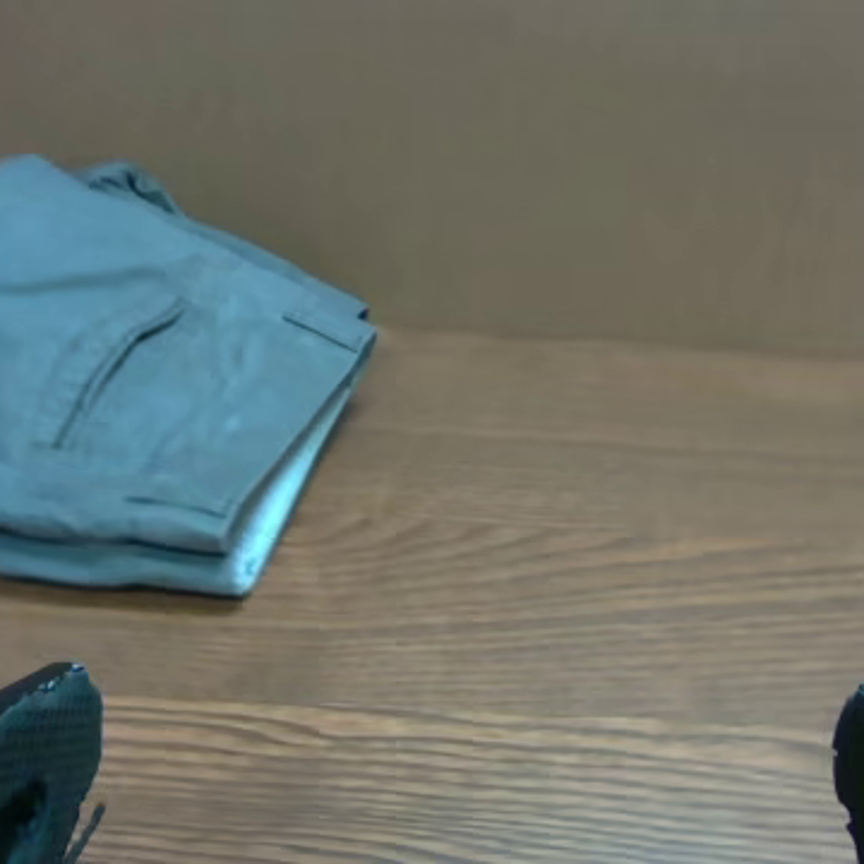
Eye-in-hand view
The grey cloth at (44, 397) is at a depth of 36 cm.
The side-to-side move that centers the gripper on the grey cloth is 20 cm left.
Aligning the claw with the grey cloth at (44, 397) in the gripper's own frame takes 20 cm left and 7 cm down.
